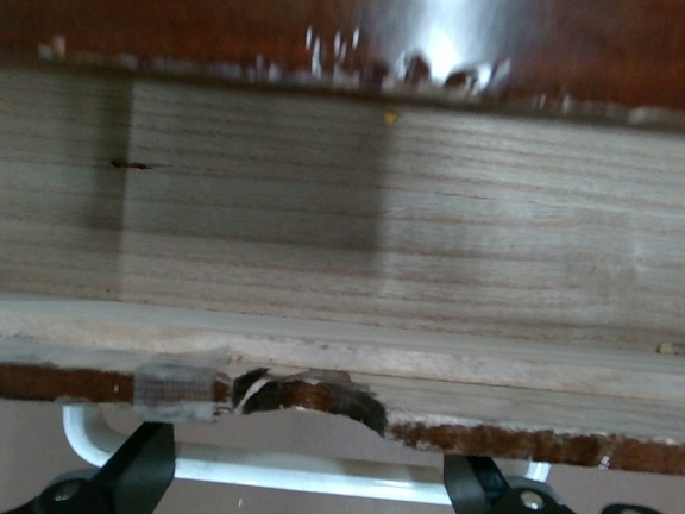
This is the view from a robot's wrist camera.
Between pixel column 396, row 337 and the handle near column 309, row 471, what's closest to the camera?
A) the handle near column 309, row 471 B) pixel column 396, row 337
B
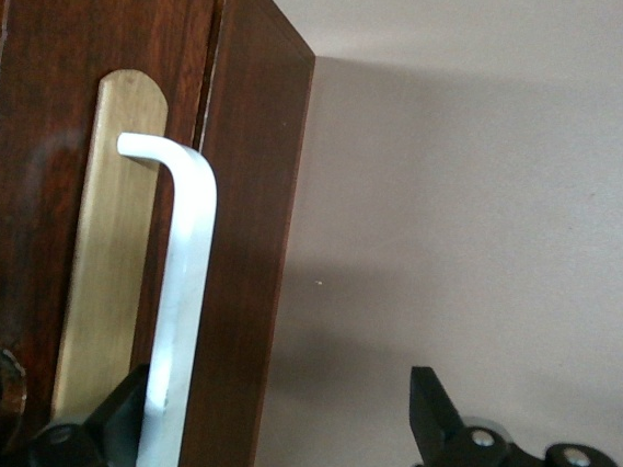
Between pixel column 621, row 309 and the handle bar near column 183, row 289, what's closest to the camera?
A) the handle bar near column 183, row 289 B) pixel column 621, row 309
A
